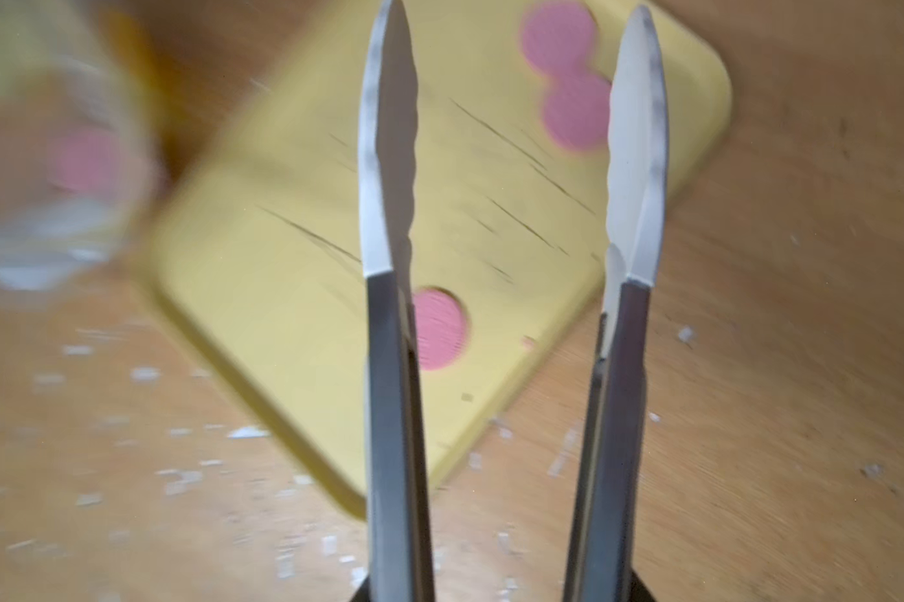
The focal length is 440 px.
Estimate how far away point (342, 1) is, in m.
0.264
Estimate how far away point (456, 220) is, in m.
0.244
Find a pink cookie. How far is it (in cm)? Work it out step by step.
Position in the image: (557, 30)
Opposite edges: (520, 36), (596, 36)
Apparent size = 596 - 520 = 76 px
Real size: about 4.2 cm
Depth = focal length * real size / apparent size = 440 * 4.2 / 76 = 24.3 cm
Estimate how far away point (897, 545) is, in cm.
21.1
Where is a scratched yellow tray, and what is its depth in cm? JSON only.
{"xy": [250, 270], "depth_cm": 25.5}
